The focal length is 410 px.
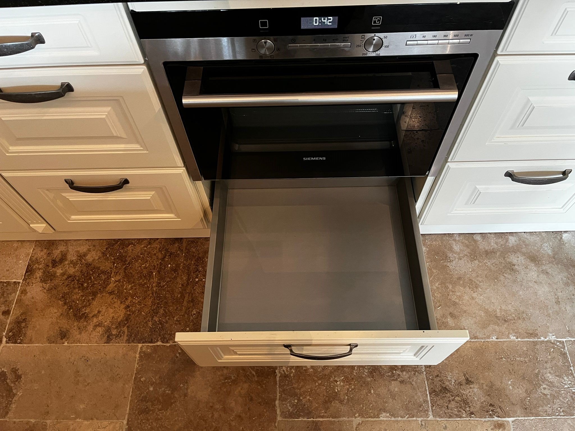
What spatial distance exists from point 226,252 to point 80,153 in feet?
1.45

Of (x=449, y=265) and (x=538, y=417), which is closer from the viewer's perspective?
(x=538, y=417)

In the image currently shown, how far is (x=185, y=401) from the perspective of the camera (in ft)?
3.83

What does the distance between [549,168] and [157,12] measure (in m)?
1.01

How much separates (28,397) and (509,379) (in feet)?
4.56

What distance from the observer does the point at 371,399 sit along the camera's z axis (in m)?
1.16

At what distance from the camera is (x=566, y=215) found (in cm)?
131

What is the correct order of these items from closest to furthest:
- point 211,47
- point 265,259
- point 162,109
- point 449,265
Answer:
point 211,47
point 162,109
point 265,259
point 449,265

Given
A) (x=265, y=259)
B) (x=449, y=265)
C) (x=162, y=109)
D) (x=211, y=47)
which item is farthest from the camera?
(x=449, y=265)

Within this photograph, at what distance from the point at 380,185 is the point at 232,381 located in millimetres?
725

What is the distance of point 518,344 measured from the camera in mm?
1233

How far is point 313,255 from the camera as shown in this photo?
1118mm

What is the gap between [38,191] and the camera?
1.13 m

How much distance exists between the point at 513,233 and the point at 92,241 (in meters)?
1.48

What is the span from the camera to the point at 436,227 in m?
1.38

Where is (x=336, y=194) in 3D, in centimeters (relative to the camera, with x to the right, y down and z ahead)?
(15, -6, 122)

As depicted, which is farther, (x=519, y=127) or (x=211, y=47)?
(x=519, y=127)

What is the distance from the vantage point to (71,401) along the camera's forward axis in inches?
46.1

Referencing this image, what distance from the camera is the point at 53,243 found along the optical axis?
4.73 feet

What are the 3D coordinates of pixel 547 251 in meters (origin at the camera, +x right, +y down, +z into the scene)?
(0.89, 0.12, 1.39)

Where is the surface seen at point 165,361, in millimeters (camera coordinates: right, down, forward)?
(-365, 439, 1225)

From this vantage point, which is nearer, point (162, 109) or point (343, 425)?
point (162, 109)

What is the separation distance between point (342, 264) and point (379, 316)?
165mm
